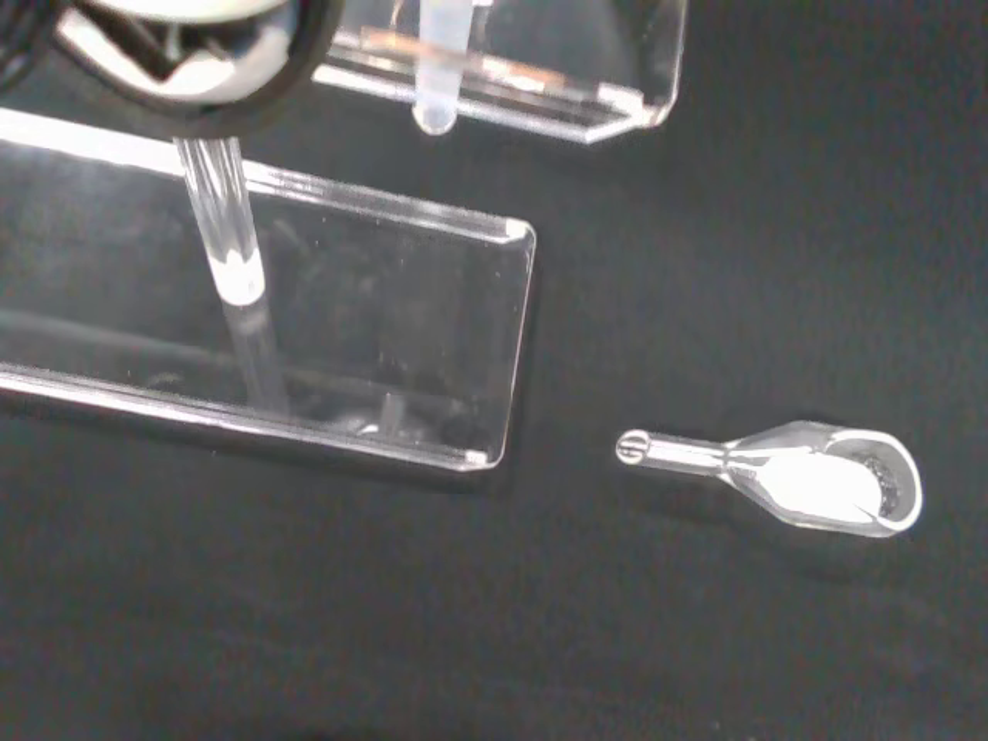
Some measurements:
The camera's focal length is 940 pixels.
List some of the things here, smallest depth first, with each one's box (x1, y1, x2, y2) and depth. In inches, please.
1. clear plastic tray: [313, 0, 687, 144]; 6.3 in
2. clear plastic scoop: [616, 421, 923, 537]; 13.1 in
3. clear plastic tray: [0, 110, 536, 471]; 13.2 in

